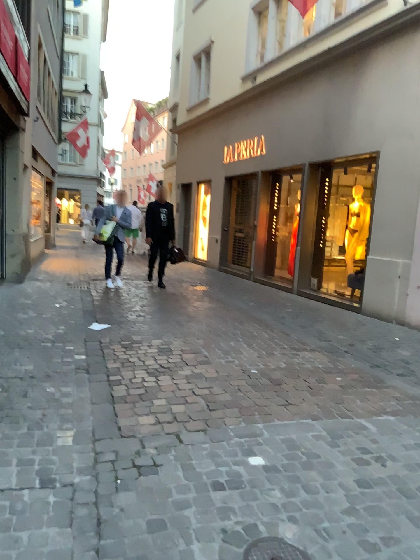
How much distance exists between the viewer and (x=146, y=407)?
3.10 metres

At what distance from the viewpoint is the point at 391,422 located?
3.08 metres

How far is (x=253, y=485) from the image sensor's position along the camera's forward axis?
87.9 inches

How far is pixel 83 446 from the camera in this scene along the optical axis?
2.52 metres

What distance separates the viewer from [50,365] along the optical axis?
152 inches

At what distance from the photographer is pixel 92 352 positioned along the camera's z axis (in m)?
4.32

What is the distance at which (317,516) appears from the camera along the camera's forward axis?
2.01m

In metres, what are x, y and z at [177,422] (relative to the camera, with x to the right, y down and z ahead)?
(-0.20, 0.92, 2.88)

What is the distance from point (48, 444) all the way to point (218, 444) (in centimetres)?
93

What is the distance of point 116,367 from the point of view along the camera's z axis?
3908 millimetres

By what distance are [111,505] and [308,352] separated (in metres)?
2.97

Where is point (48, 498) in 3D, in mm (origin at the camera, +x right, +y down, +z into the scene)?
(-706, 986, 2045)

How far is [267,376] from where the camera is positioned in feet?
12.6

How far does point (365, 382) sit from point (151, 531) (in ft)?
8.12

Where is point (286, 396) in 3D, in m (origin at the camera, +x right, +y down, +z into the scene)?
(0.57, 0.89, 3.41)

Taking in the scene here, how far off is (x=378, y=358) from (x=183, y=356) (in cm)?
191

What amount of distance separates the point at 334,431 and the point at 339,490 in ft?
2.23
